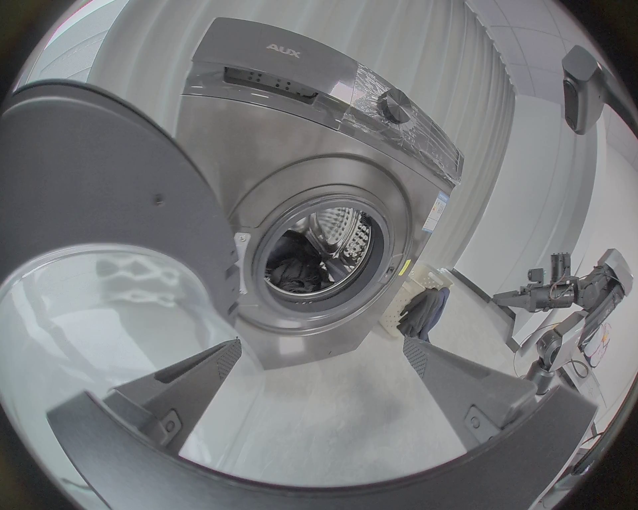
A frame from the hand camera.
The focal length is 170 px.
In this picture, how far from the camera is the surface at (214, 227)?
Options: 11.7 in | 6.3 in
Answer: 6.3 in
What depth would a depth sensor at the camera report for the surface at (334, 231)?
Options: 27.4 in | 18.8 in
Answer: 27.4 in
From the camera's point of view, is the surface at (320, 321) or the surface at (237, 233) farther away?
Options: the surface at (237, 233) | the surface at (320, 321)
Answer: the surface at (320, 321)
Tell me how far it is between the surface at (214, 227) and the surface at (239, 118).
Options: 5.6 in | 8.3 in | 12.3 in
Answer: 5.6 in
